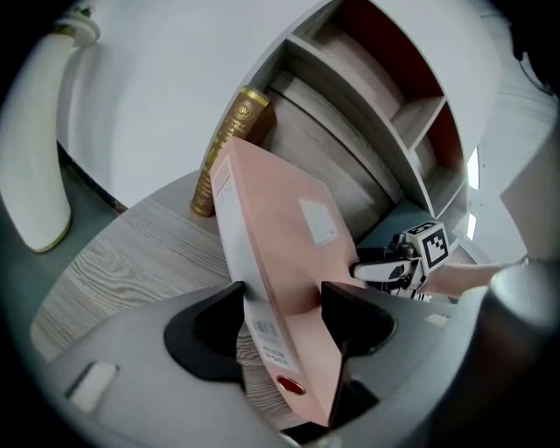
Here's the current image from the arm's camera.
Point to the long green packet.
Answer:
Long green packet not found.
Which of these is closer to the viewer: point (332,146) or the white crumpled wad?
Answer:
White crumpled wad not visible.
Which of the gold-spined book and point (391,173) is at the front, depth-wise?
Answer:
The gold-spined book.
